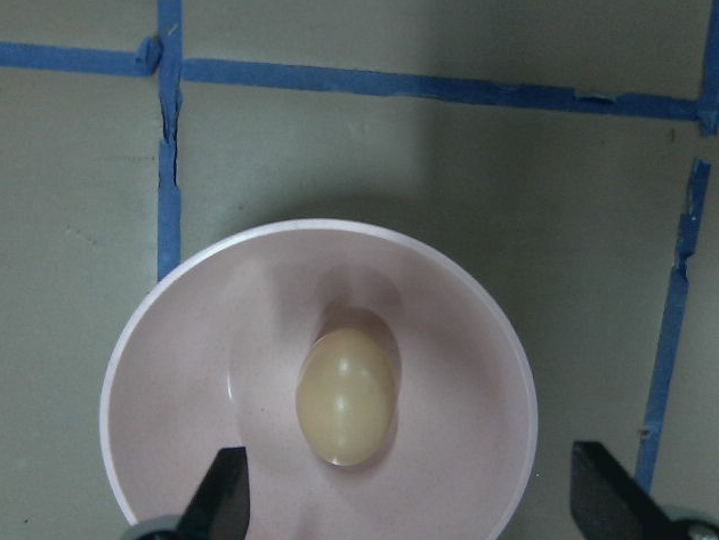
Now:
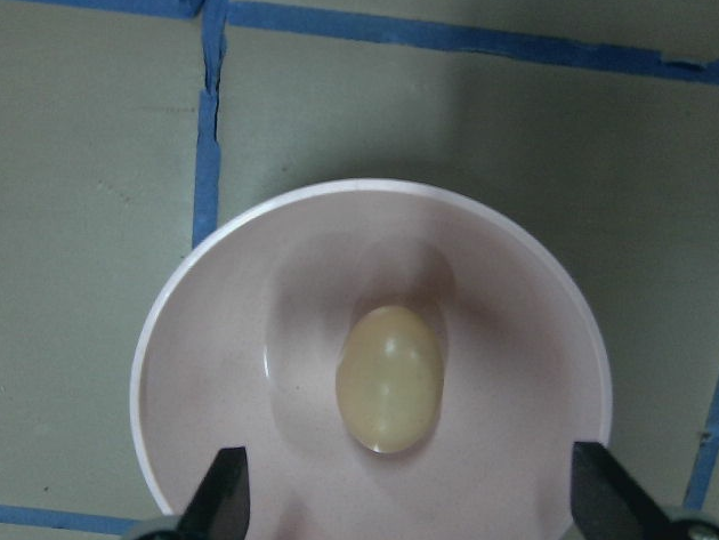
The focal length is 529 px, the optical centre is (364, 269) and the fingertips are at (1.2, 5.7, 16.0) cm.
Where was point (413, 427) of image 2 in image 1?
[369, 440]
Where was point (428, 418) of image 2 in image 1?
[382, 431]
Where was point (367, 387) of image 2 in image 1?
[325, 406]
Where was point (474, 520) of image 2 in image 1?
[428, 522]
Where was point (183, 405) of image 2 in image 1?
[151, 432]
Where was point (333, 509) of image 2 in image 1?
[299, 521]
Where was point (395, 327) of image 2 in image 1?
[348, 348]
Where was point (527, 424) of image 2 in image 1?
[472, 432]
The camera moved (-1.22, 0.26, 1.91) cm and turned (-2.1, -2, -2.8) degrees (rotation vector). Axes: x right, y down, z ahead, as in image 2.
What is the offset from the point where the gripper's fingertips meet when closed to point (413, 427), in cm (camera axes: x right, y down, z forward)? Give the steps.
In image 1: (369, 440)
Lens distortion: small
With the camera's turn undone = (369, 440) rotated by (2.1, 2, 2.8) degrees = (380, 419)
Shift in x = 380 − 413 = -33 px
Pixels from centre = 380 − 364 = 16 px
Depth = (focal length × move right − pixels from centre × move ahead) / shift = (529 × (-1.22) − 16 × 1.91) / (-33) = (-645.38 − 30.56) / (-33) = -675.94 / (-33) = 20.5 cm
Right of the camera = (x − centre x) × depth / focal length = (413 − 364) × 20.5 / 529 = 1.9 cm
Down from the camera = (y − centre y) × depth / focal length = (427 − 269) × 20.5 / 529 = 6.1 cm
Offset = (right, down, depth) − fingertips = (1.9, 6.1, 20.5) − (1.2, 5.7, 16.0) = (0.7, 0.4, 4.5) cm
Would closing now pinch that exact spot? no
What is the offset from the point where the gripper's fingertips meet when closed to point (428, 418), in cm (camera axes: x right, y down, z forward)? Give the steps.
In image 1: (382, 431)
Lens distortion: small
With the camera's turn undone = (382, 431) rotated by (2.1, 2, 2.8) degrees = (393, 411)
Shift in x = 393 − 428 = -35 px
Pixels from centre = 393 − 364 = 29 px
Depth = (focal length × move right − pixels from centre × move ahead) / shift = (529 × (-1.22) − 29 × 1.91) / (-35) = (-645.38 − 55.39) / (-35) = -700.77 / (-35) = 20.0 cm
Right of the camera = (x − centre x) × depth / focal length = (428 − 364) × 20.0 / 529 = 2.4 cm
Down from the camera = (y − centre y) × depth / focal length = (418 − 269) × 20.0 / 529 = 5.6 cm
Offset = (right, down, depth) − fingertips = (2.4, 5.6, 20.0) − (1.2, 5.7, 16.0) = (1.2, -0.1, 4.0) cm
Would closing now pinch that exact spot? no
